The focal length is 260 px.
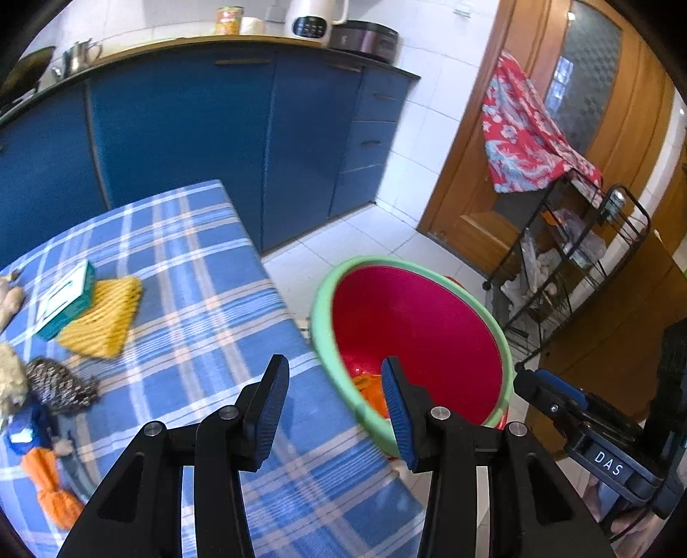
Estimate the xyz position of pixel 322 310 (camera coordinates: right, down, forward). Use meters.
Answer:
(-0.013, 0.015, 0.231)

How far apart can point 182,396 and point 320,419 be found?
10.3cm

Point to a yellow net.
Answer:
(104, 316)

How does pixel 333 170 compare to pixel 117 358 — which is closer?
pixel 117 358

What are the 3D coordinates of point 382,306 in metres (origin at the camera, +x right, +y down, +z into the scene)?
(0.066, 0.019, 0.381)

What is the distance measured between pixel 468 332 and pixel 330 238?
3.057 ft

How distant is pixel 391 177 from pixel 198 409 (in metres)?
1.403

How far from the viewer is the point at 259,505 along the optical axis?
0.404 feet

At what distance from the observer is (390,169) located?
4.213 ft

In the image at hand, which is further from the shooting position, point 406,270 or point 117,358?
point 406,270

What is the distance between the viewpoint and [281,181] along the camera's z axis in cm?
81.8

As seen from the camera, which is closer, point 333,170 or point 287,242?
point 333,170

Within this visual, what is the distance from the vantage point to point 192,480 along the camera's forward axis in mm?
123

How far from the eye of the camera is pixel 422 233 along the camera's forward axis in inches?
53.84

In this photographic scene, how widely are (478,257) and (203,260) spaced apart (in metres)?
1.310

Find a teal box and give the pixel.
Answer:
[64,301]

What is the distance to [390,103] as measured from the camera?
942 millimetres

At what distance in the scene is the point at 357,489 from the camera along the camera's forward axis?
5.55 inches

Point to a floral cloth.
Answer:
(528, 141)

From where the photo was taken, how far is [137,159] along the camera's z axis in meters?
0.397

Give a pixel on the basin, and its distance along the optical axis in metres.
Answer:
[411,326], 0.399 metres

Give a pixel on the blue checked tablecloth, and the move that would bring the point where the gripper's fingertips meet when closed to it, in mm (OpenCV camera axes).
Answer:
(206, 301), offset (-116, -28, 86)
